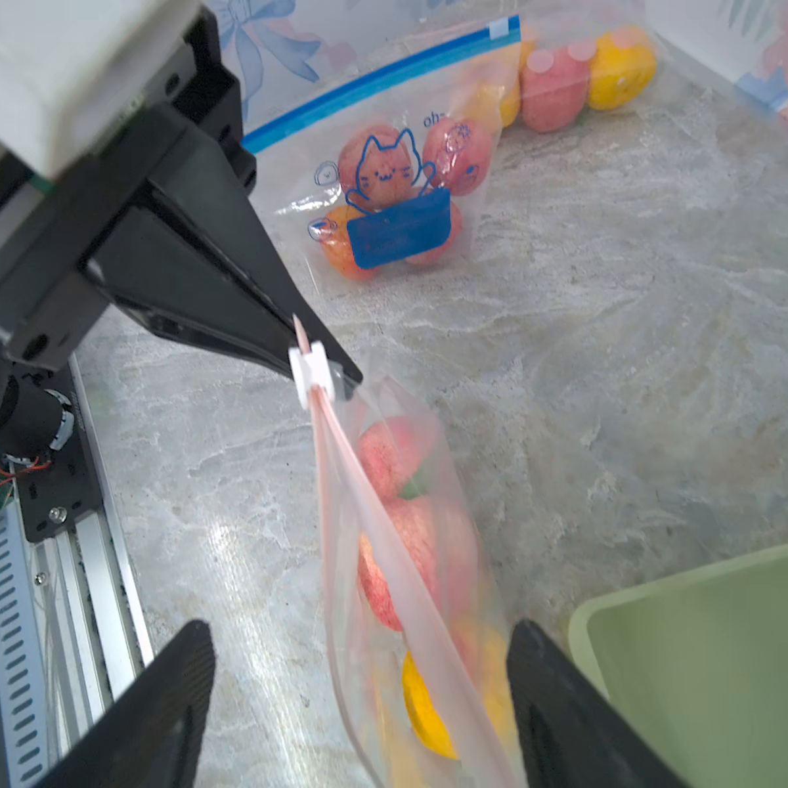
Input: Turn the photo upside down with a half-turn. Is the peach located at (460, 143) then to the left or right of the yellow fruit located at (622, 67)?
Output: right
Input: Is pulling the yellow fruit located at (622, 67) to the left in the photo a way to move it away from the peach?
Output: no
